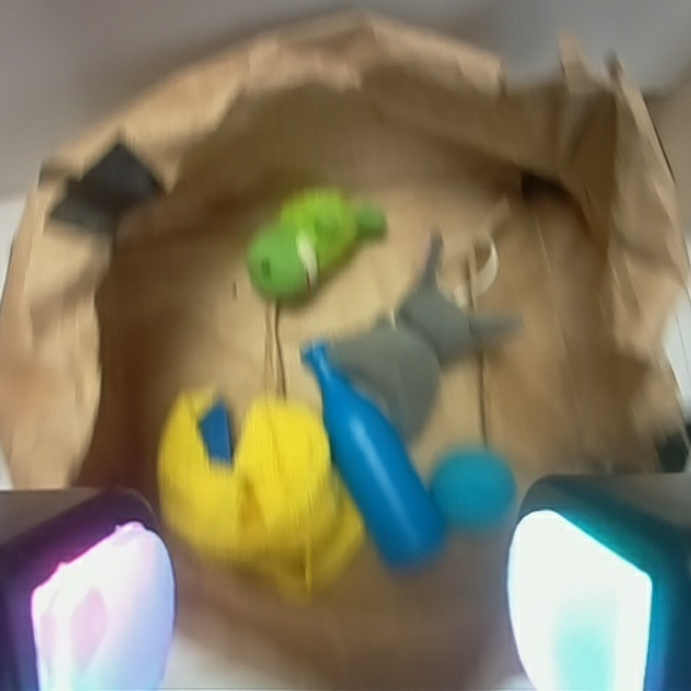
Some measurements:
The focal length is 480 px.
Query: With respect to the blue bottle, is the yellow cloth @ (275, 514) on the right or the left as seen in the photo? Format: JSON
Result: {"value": "left"}
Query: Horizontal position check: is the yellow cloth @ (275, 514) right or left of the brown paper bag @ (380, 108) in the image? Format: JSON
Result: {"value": "left"}
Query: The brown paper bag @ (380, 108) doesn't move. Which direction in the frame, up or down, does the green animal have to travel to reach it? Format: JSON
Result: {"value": "up"}
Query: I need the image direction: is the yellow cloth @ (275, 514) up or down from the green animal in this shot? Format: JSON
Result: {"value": "down"}
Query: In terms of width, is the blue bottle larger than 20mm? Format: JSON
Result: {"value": true}
